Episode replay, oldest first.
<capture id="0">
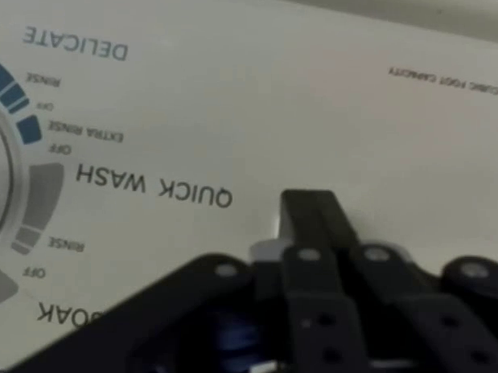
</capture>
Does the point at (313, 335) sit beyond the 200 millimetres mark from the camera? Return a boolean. False
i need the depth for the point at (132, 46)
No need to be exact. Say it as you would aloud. One hundred eighty-one millimetres
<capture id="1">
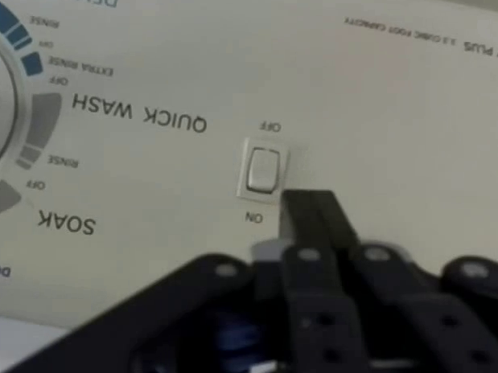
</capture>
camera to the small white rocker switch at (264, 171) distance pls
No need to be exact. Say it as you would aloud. Two hundred seven millimetres
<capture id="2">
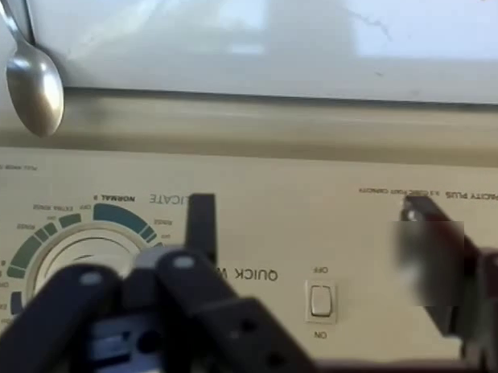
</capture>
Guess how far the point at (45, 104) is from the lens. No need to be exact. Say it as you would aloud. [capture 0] One hundred seventy-four millimetres
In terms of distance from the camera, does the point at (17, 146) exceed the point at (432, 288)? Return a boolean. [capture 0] True
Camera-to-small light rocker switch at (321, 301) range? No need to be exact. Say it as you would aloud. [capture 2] Three hundred eight millimetres
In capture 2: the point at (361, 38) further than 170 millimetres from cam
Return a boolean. True
